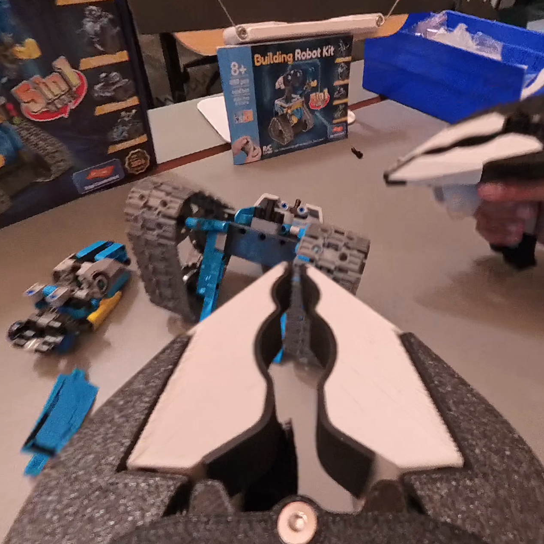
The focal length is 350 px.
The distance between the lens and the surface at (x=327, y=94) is 19.2 inches.
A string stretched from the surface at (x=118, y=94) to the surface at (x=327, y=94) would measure 10.3 inches.
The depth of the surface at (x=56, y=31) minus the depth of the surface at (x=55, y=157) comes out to -2.3 inches.
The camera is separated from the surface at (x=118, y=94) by 15.2 inches.
